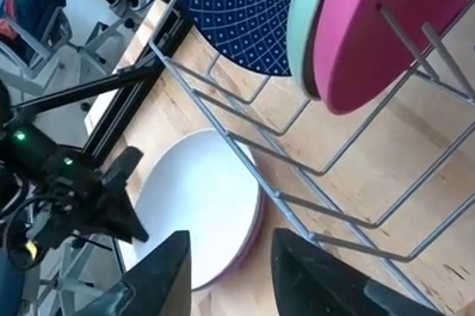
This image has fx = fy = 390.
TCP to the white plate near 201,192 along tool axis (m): 0.372
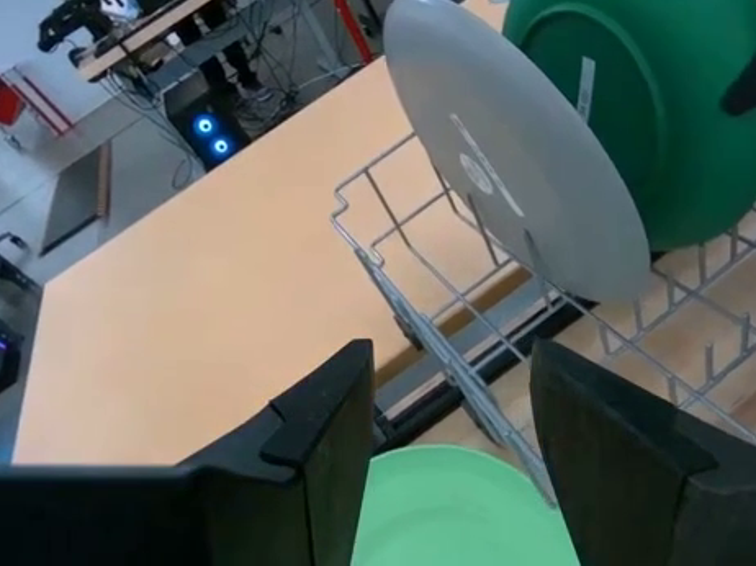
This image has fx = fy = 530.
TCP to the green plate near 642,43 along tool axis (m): 0.241
